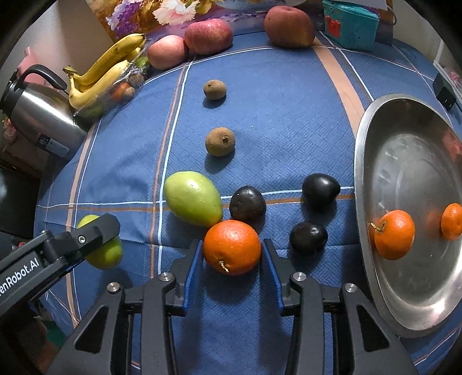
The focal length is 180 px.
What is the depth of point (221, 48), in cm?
20.6
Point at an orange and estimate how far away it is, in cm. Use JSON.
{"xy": [231, 249], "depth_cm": 10.4}
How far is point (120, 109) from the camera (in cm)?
24.6
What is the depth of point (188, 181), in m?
0.126
